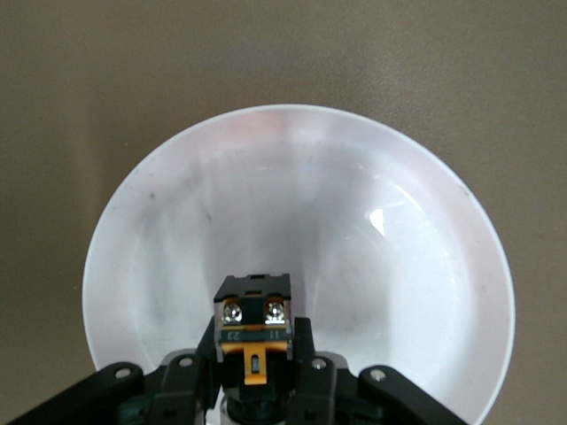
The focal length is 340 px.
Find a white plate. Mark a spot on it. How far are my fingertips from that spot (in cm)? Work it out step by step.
Where the fingertips would meet: pixel (263, 338), depth ≈ 16.4 cm
White plate: pixel (315, 194), depth ≈ 14.9 cm
Forward = object depth - fingertip depth = 14.9 - 16.4 = -1.5 cm
Right of the fingertips ≈ 2.4 cm
Down from the fingertips ≈ -6.8 cm
Total distance = √(forward² + right² + down²) = √((-1.5)² + 2.4² + (-6.8)²) = 7.4 cm
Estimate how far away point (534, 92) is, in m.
0.139
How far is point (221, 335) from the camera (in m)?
0.124
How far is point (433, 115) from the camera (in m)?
0.145
